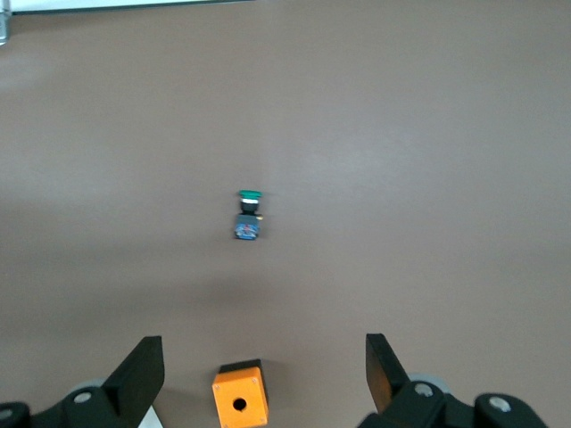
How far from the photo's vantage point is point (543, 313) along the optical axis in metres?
0.583

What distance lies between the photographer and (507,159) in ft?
1.862

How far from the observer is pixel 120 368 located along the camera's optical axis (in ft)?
0.399

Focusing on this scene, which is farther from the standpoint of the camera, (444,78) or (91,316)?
(91,316)

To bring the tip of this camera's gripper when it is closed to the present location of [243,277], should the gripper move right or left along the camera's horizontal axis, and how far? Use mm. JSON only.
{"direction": "left", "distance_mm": 65}

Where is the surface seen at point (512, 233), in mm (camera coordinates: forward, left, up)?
(576, -378, -30)

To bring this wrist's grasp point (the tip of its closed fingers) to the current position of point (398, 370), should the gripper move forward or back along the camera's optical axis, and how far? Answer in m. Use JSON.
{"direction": "back", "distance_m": 0.046}

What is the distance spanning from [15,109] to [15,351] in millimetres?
420

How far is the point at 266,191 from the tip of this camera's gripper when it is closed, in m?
0.427

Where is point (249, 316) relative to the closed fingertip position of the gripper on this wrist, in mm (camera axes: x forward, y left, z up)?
(429, 55, -113)

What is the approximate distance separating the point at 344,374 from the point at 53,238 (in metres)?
0.555

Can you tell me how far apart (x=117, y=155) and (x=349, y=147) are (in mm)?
388

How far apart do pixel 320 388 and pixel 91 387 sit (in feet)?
1.835

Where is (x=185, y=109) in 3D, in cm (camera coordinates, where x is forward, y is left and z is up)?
(57.1, 17.0, 17.6)

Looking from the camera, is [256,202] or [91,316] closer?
[256,202]

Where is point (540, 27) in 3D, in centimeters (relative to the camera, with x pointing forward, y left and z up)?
(55.2, -40.7, 30.3)

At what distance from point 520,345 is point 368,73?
0.530m

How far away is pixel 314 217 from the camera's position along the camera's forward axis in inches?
22.83

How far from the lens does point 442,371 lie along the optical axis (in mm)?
593

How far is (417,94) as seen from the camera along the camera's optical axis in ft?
1.846

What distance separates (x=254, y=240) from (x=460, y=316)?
37.5 centimetres

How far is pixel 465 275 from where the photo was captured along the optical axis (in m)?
0.582

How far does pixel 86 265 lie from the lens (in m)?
0.591

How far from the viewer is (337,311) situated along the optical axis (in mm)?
590
